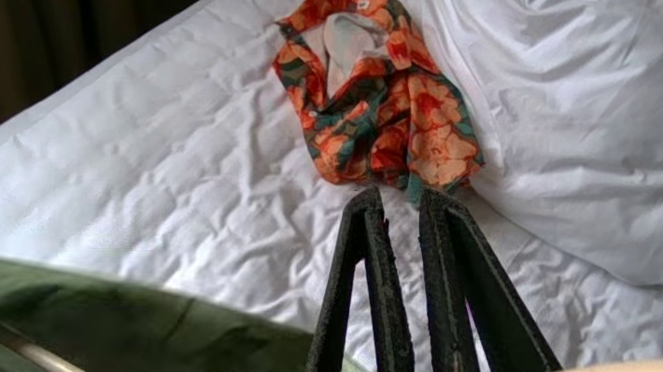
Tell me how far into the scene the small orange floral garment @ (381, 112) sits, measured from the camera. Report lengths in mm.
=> ~846 millimeters
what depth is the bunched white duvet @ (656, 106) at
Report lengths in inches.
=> ~30 inches
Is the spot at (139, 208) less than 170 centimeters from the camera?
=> yes
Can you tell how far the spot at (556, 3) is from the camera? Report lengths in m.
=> ~0.79 meters
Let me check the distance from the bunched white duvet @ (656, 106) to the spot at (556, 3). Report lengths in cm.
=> ~19 centimeters
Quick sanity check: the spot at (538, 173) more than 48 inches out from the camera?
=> no
